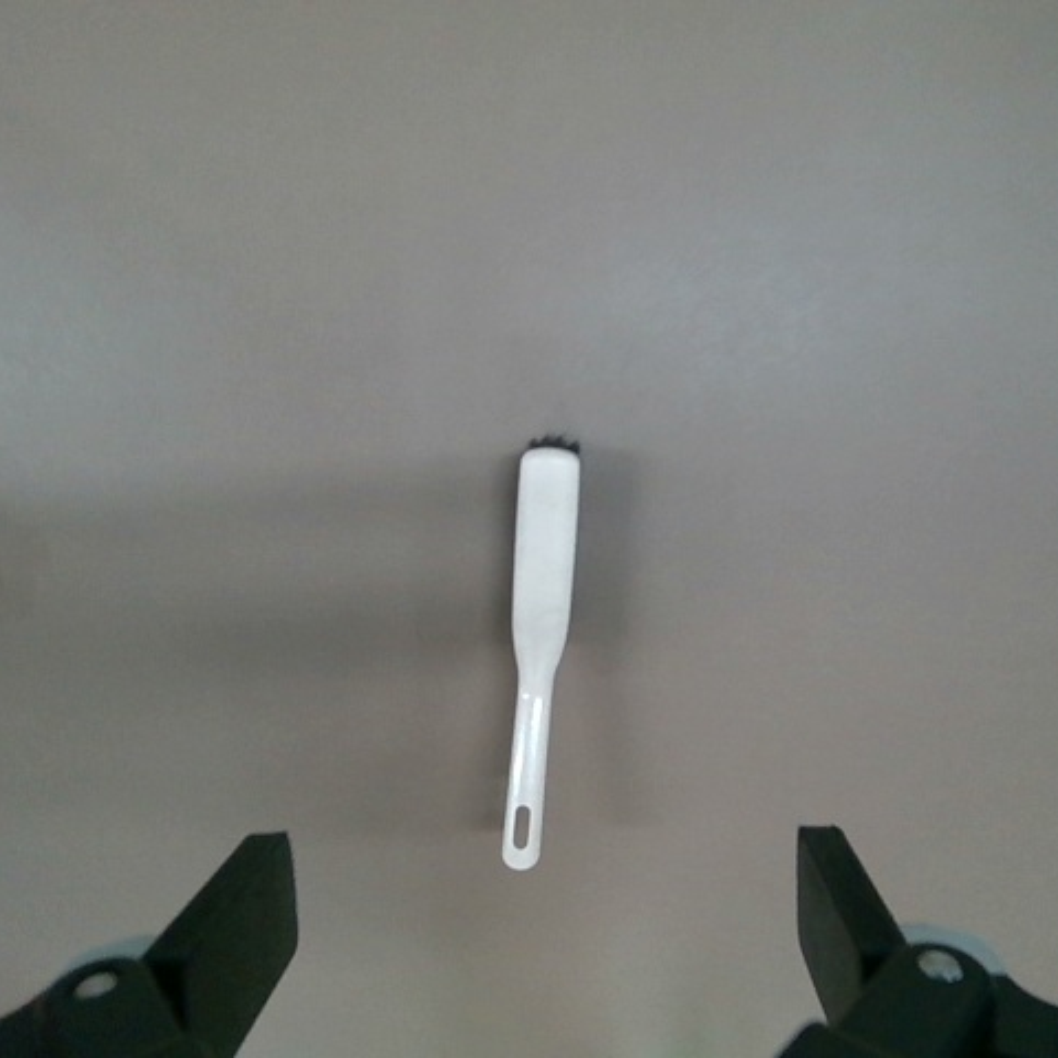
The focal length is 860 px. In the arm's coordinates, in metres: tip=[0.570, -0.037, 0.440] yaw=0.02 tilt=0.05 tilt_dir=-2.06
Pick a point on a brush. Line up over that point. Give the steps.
Brush: pixel (545, 519)
Going straight down, the gripper lands at: (597, 516)
Offset right in the picture: about -0.033 m
Offset up in the picture: about 0.007 m
Picture right, in the arm's axes = (cos(yaw), sin(yaw)) = (cos(0.02), sin(0.02)) = (1.000, 0.020)
Picture up, in the arm's axes = (-sin(yaw), cos(yaw)) = (-0.020, 1.000)
Move = offset right * picture right + offset up * picture up = -0.033 * (1.000, 0.020) + 0.007 * (-0.020, 1.000) = (-0.033, 0.006) m
Target = tip + move = (0.570, -0.037) + (-0.033, 0.006) = (0.537, -0.031) m
Length of the move = sqrt((-0.033)^2 + 0.006^2) = 0.034 m
Lined up to begin with (within 0.02 m)? 0.034 >= 0.02, so no
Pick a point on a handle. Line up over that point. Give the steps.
Handle: pixel (532, 710)
Going straight down, the gripper lands at: (597, 516)
Offset right in the picture: about -0.043 m
Offset up in the picture: about -0.121 m
Picture right, in the arm's axes = (cos(yaw), sin(yaw)) = (cos(0.02), sin(0.02)) = (1.000, 0.020)
Picture up, in the arm's axes = (-sin(yaw), cos(yaw)) = (-0.020, 1.000)
Move = offset right * picture right + offset up * picture up = -0.043 * (1.000, 0.020) + (-0.121) * (-0.020, 1.000) = (-0.041, -0.122) m
Target = tip + move = (0.570, -0.037) + (-0.041, -0.122) = (0.529, -0.159) m
Length of the move = sqrt((-0.041)^2 + (-0.122)^2) = 0.129 m
Lined up to begin with (within 0.02 m)? 0.129 >= 0.02, so no
